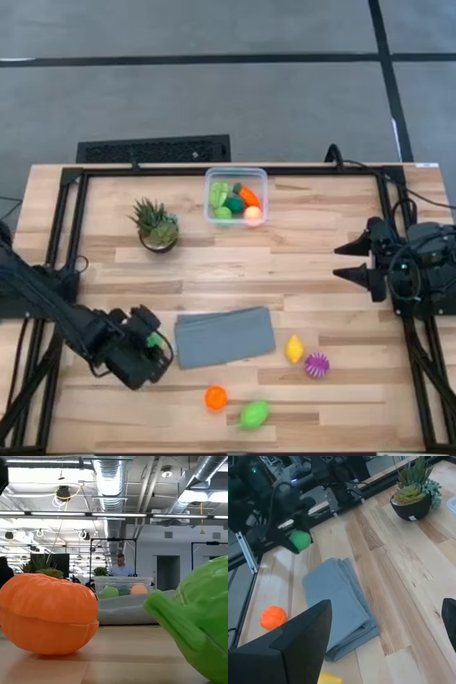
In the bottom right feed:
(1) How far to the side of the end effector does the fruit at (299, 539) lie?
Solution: 17.2 centimeters to the left to line up with the fruit at (299, 539).
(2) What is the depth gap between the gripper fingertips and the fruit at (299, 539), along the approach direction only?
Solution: That'd be 38.3 centimeters.
